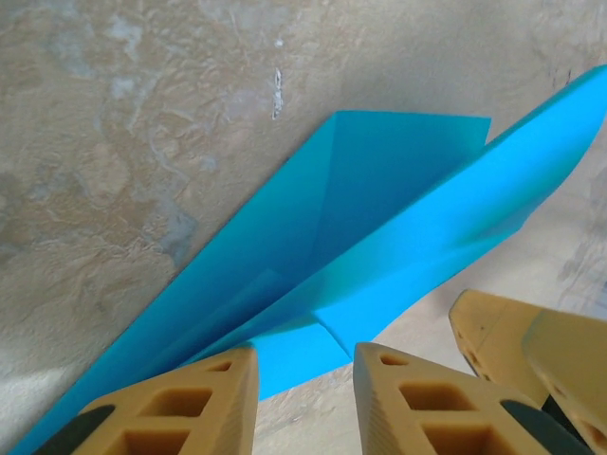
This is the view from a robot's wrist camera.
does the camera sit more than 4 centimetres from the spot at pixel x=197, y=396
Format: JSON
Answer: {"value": true}
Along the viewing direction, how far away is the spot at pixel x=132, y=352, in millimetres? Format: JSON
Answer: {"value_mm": 94}
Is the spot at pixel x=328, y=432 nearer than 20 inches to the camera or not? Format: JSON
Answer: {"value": true}
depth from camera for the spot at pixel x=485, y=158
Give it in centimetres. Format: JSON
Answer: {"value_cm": 9.8}
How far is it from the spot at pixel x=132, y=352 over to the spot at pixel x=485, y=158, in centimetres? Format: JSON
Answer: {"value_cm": 10.6}
